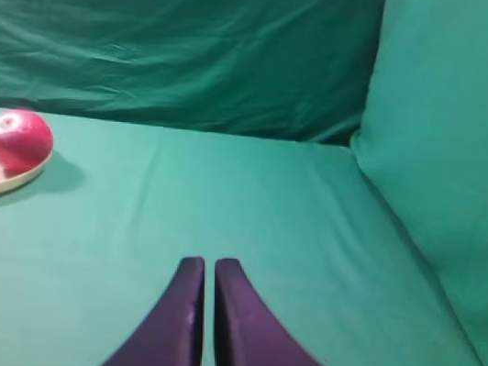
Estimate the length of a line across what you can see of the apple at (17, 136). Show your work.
Physical size ≈ 7.7 cm
Opposite edges: (4, 113), (34, 166)
Size in pixels = √((34 - 4)² + (166 - 113)²) = 61 px
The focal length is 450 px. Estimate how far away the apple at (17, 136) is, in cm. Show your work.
Depth = focal length · physical size / size in pixels = 450 · 7.7 / 61 = 56.8 cm
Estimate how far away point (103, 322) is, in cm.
39.4
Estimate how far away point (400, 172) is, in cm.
55.1
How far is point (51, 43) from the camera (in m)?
0.762
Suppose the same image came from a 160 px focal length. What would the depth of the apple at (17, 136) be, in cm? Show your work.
Depth = focal length · physical size / size in pixels = 160 · 7.7 / 61 = 20.2 cm
